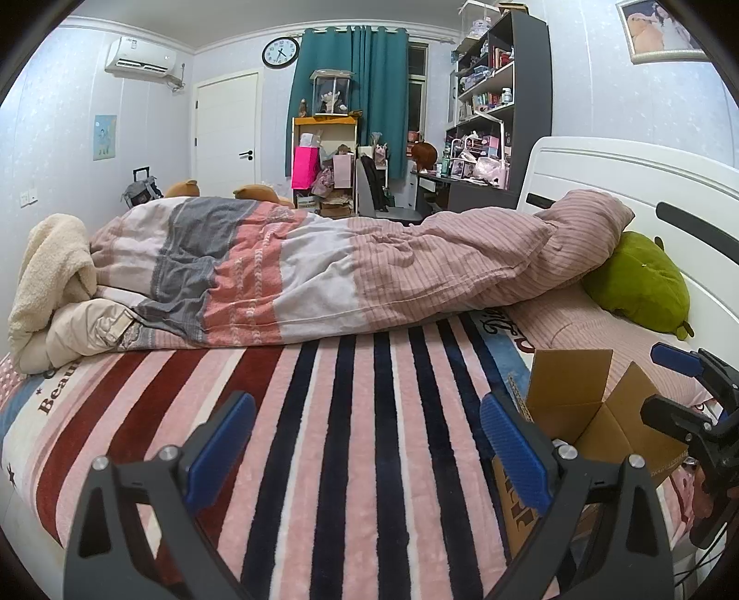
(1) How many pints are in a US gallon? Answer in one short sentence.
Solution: There are eight pints in a US gallon.
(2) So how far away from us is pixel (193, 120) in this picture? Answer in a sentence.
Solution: Pixel (193, 120) sits about 221.9 cm away.
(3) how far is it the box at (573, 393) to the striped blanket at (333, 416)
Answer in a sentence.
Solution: My estimate is 32.1 cm.
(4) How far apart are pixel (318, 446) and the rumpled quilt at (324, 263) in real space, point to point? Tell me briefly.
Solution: Looks like 34.2 cm.
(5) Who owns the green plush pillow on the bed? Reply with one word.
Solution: Unknown
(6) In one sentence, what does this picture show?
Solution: It shows a bedroom seen from a robot gripper's camera, with a quilt and an open cardboard box on a striped bed.
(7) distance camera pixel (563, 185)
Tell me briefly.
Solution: Roughly 91.2 cm.
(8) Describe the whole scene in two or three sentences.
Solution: A bed with a striped cover fills most of the view, with a bunched-up quilt lying across it and a green plush by the white headboard. Gripper parts with blue pads reach in from the bottom and right, near an open cardboard box. Behind the bed are a white door, teal curtains, a wall clock, an air conditioner and a tall dark shelf full of items.
